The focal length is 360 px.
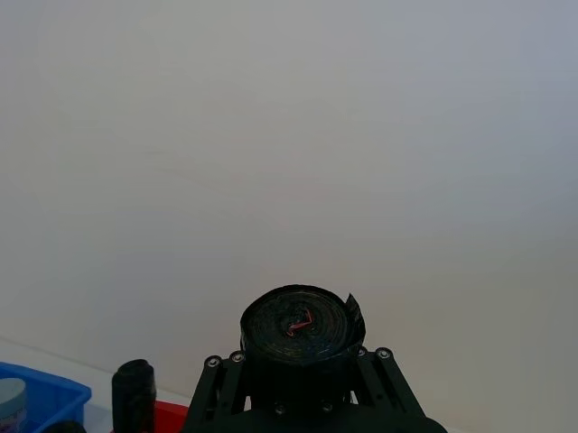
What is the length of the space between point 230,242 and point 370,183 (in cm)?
20.0

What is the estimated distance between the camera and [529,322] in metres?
0.389

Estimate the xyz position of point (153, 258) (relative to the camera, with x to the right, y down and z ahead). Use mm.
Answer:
(-196, 61, 522)

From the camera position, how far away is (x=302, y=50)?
1.353ft

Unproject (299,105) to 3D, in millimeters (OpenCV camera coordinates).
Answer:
(14, -133, 424)

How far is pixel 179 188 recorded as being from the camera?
1.612 ft

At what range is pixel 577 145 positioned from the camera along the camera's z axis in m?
0.350

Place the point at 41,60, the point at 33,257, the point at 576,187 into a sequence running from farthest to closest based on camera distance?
1. the point at 33,257
2. the point at 41,60
3. the point at 576,187

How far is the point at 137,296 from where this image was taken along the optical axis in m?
0.543

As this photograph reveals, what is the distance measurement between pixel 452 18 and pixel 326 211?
244 millimetres

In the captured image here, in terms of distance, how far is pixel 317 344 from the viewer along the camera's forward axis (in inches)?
4.75

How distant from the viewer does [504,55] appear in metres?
0.355

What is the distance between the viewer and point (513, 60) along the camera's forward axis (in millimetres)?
353

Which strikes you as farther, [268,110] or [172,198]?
[172,198]

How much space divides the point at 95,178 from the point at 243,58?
0.287 m

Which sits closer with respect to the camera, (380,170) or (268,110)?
(380,170)

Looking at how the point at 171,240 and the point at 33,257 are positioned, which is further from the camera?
the point at 33,257

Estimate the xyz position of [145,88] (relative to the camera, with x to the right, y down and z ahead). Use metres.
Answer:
(-0.192, -0.174, 0.481)

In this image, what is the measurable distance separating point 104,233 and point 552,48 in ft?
1.977

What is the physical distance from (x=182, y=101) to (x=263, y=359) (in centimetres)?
42.5

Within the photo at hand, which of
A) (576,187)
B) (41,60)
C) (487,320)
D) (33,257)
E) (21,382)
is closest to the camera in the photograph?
(576,187)

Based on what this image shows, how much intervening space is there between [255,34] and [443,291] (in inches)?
14.89

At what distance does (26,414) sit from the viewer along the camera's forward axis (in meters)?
0.461
